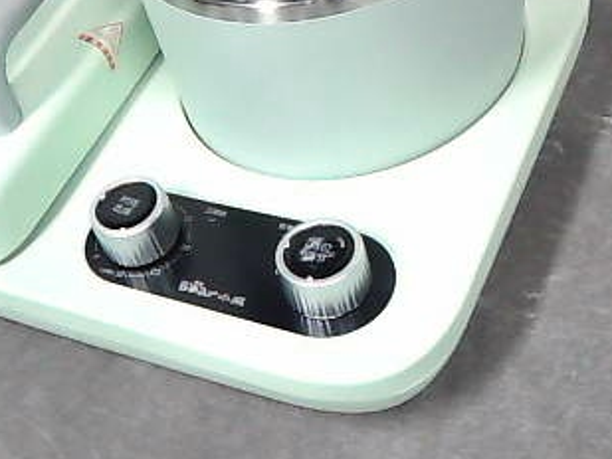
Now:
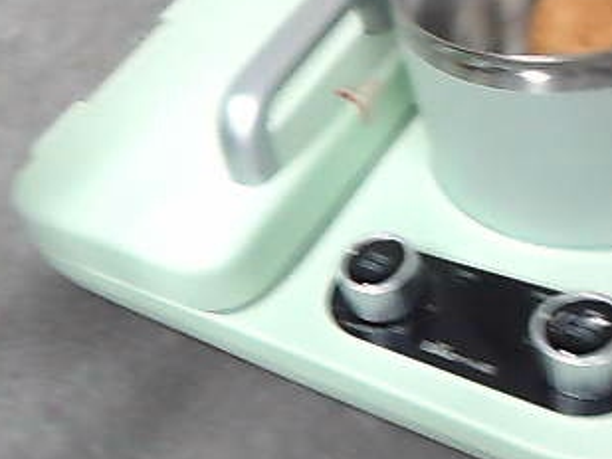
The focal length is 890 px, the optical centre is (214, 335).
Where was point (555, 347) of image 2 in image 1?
[299, 274]
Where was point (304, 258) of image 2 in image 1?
[58, 208]
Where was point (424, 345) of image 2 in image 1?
[181, 285]
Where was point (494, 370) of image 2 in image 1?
[246, 302]
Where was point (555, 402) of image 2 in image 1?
[304, 327]
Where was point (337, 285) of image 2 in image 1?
[93, 233]
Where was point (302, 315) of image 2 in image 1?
[60, 267]
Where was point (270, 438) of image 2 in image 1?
[42, 396]
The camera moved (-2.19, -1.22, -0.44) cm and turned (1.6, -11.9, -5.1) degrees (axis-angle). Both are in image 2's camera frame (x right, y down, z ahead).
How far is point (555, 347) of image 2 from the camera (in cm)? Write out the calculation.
Same point in image 1: (299, 274)
Lens distortion: small
With the camera's turn undone = (299, 274) rotated by (-1.6, 11.9, 5.1) degrees = (496, 313)
Disparity in x = 496 − 555 = -59 px
Pixels from centre = 496 − 214 = 282 px
Depth = (focal length × move right − pixels from centre × move ahead) / disparity = (890 × (-2.19) − 282 × (-0.44)) / (-59) = (-1949.1 − (-124.08)) / (-59) = -1825.02 / (-59) = 30.9 cm
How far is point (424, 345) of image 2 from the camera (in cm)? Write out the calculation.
Same point in image 1: (181, 285)
Lens distortion: small
With the camera's turn undone = (181, 285) rotated by (-1.6, 11.9, 5.1) degrees = (371, 315)
Disparity in x = 371 − 424 = -53 px
Pixels from centre = 371 − 214 = 157 px
Depth = (focal length × move right − pixels from centre × move ahead) / disparity = (890 × (-2.19) − 157 × (-0.44)) / (-53) = (-1949.1 − (-69.08)) / (-53) = -1880.02 / (-53) = 35.5 cm
